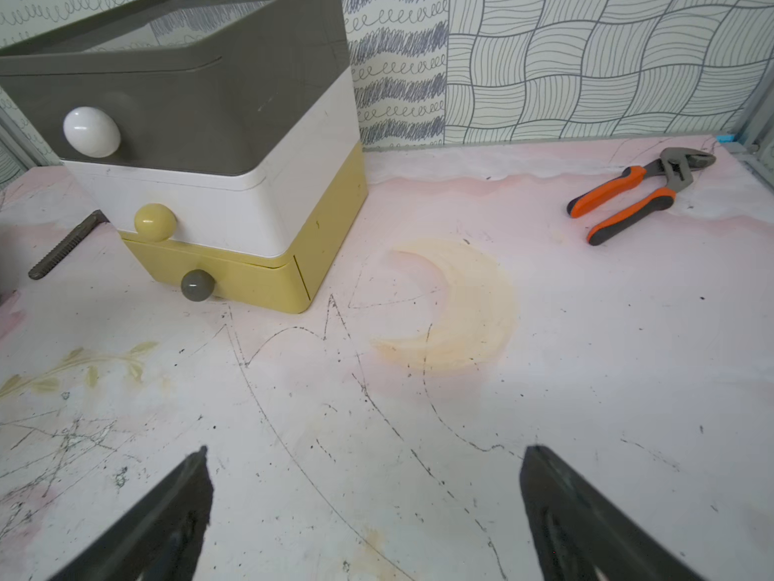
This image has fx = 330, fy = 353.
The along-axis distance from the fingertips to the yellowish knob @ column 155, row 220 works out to 185 millimeters.
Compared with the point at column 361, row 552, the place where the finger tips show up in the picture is higher.
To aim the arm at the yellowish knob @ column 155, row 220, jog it 164 millimeters left and 7 millimeters up.
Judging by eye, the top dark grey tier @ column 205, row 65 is 176 millimeters from the camera.
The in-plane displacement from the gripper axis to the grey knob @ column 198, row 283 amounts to 155 millimeters left and 55 millimeters down.
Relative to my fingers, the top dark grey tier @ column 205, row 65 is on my left.
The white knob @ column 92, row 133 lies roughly 245 millimeters from the fingertips.
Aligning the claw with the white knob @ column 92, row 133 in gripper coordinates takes 173 millimeters left and 68 millimeters up.
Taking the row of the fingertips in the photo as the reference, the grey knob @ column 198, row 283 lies above it.
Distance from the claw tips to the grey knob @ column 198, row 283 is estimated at 265 millimeters.
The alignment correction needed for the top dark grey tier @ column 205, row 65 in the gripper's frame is 86 millimeters left and 102 millimeters up.
